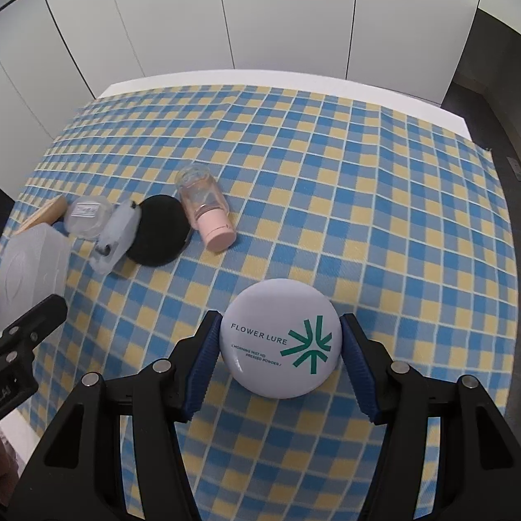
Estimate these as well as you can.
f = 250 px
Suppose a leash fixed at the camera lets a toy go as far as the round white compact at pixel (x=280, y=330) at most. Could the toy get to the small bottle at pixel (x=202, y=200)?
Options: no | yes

no

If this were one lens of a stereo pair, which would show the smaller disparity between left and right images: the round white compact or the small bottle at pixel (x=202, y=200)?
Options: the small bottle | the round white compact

the small bottle

